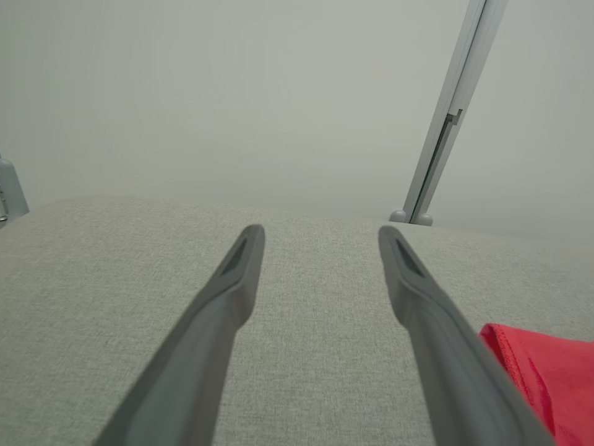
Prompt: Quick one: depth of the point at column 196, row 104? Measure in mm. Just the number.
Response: 672

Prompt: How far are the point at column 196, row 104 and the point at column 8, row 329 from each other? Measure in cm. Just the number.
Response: 54.6

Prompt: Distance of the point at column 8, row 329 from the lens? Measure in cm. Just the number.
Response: 24.5

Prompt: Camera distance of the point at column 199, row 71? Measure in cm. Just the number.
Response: 63.5

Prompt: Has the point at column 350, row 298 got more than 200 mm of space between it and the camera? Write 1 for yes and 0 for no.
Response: 1

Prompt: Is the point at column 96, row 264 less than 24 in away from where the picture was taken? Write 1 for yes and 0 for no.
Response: 1

